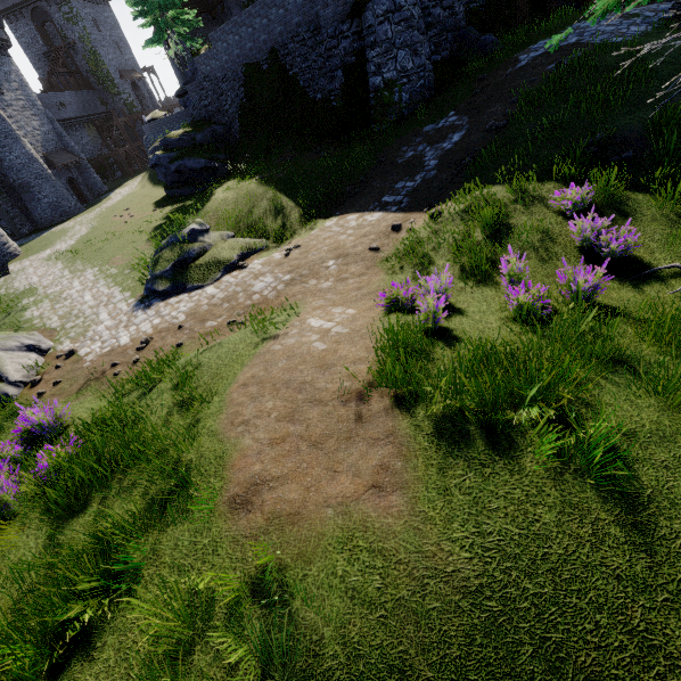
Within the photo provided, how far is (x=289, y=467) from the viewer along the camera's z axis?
4.08 metres

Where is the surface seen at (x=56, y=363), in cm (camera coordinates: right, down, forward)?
(-786, 65, 996)

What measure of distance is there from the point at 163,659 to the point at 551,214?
8.60m

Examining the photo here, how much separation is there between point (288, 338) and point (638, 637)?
5.47 m

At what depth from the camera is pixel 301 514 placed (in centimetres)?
363

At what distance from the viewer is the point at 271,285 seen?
9961mm

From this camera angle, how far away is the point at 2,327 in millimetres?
13279

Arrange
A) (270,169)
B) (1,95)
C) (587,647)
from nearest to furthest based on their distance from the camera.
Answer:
1. (587,647)
2. (270,169)
3. (1,95)

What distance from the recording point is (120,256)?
17335mm

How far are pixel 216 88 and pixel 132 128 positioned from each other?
34841mm

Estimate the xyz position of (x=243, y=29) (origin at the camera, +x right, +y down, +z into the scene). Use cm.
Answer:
(-532, -1696, 1962)

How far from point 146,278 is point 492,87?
13.7m

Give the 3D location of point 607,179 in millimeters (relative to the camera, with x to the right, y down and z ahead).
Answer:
(4844, -2927, 6661)

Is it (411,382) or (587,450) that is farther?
(411,382)

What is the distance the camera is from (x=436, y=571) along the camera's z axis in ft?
9.74

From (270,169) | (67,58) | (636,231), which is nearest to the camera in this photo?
(636,231)

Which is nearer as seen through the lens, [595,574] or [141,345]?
[595,574]

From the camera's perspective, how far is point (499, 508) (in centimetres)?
313

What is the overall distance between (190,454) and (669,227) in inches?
319

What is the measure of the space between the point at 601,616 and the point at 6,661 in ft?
15.3

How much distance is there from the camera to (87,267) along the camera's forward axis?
17.5 metres

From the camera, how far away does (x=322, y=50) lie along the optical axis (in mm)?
16525

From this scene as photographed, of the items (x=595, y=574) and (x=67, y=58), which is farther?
(x=67, y=58)
